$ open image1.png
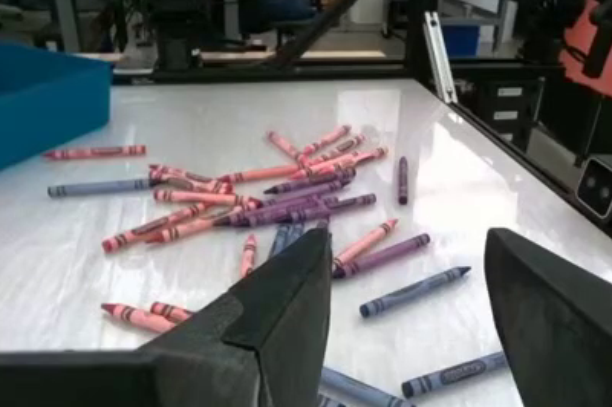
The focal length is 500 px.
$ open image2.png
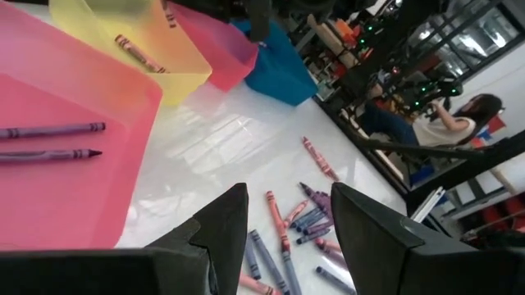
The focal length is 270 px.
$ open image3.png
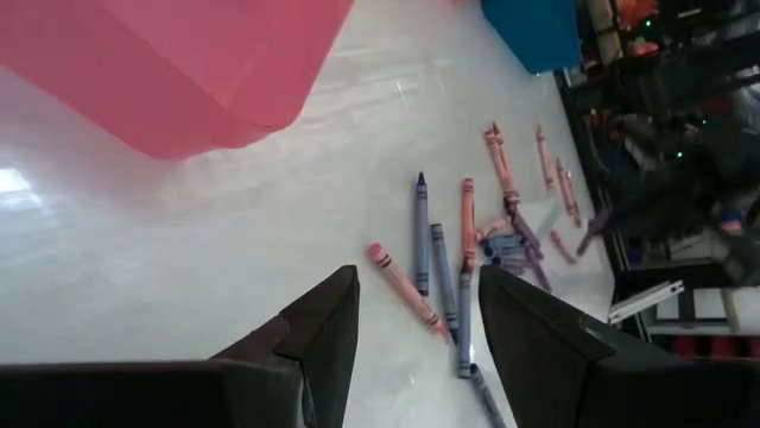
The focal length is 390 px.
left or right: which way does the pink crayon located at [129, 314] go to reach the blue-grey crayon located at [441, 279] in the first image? right
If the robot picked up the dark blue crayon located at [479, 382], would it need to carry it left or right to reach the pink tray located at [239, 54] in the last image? left
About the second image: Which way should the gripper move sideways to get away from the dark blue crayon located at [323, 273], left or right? left
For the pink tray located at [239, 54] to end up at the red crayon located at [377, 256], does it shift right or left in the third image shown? right
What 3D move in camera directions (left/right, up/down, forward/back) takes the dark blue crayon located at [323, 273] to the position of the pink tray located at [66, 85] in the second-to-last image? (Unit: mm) left by 282 millimetres / up by 236 millimetres / back by 100 millimetres
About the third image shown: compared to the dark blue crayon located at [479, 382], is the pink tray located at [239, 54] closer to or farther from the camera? closer
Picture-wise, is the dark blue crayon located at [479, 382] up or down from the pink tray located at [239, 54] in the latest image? down
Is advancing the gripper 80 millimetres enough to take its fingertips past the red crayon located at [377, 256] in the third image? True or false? false
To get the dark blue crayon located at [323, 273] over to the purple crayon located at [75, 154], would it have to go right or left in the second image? left
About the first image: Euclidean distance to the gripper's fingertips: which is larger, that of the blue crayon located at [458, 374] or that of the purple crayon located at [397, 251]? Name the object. the purple crayon
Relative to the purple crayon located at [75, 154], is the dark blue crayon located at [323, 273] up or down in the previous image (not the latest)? down
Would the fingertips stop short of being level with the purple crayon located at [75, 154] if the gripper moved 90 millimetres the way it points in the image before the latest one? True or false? true
